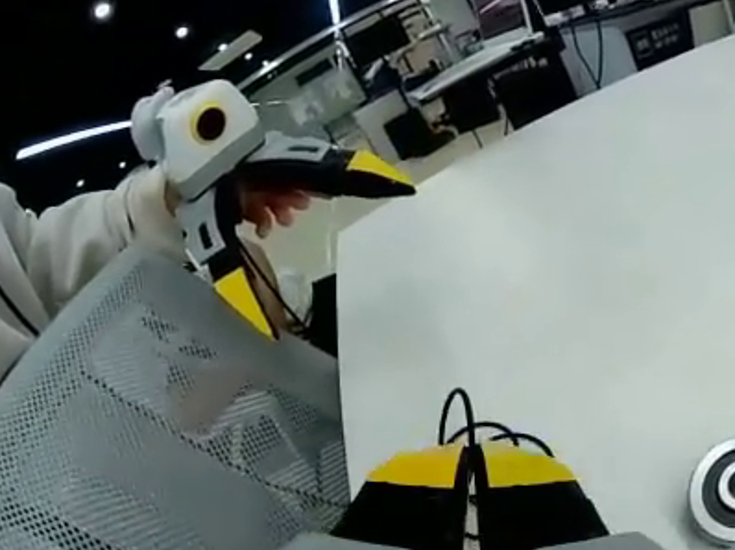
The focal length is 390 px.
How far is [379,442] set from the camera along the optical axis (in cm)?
21.8

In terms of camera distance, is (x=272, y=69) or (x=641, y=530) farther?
(x=272, y=69)

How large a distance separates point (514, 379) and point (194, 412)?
7.36 inches

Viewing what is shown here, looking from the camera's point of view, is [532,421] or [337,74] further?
[337,74]

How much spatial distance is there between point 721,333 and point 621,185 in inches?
7.20

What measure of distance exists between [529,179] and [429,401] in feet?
0.872

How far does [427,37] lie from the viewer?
12.385 ft

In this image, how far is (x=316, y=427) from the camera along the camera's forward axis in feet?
0.873

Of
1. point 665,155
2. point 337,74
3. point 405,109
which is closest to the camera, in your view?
point 665,155

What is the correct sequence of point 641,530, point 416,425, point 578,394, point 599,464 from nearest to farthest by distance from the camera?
point 641,530 < point 599,464 < point 578,394 < point 416,425

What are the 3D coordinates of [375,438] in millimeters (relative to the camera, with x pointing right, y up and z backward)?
(1, -98, -222)

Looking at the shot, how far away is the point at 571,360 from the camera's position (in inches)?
7.11

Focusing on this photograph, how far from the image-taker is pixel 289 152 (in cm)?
26.9

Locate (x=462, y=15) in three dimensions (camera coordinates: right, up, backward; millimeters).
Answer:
(1034, 3297, -4072)

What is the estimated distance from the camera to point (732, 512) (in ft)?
0.212

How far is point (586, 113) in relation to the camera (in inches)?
17.42

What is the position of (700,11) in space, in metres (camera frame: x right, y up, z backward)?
(1.725, 1.486, -1.177)

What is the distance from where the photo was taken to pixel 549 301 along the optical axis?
8.83 inches

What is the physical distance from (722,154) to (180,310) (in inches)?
17.60

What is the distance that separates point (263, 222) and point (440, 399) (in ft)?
0.633

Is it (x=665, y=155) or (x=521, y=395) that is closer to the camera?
(x=521, y=395)

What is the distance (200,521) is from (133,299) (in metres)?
0.150

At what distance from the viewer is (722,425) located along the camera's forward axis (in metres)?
0.100
